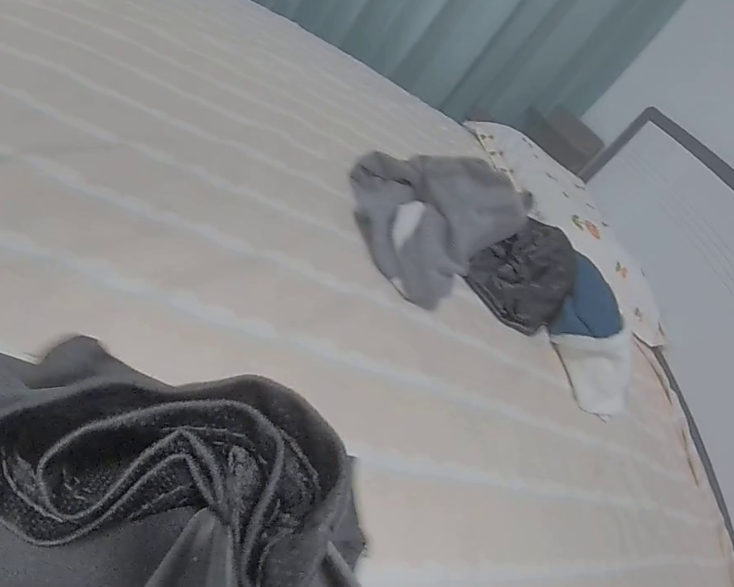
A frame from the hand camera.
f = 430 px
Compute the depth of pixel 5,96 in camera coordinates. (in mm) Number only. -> 260
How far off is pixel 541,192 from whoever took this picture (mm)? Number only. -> 969
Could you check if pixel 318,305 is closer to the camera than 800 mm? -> yes
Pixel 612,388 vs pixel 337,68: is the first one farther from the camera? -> no
